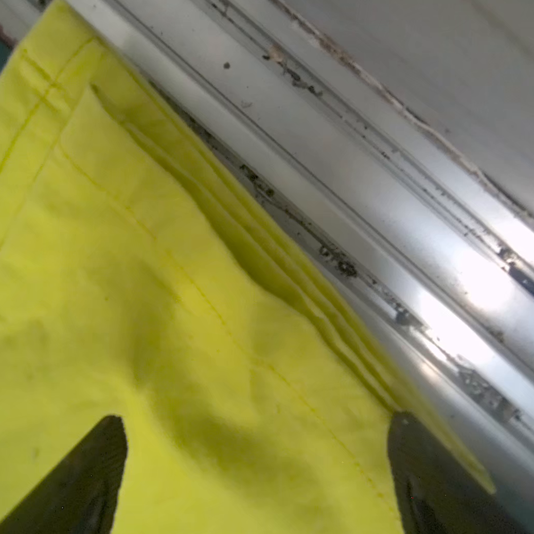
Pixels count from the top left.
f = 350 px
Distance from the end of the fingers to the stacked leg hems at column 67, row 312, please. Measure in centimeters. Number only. 7.1
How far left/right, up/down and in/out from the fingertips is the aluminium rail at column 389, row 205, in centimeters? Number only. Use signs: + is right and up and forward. +4.7, +4.6, +4.7
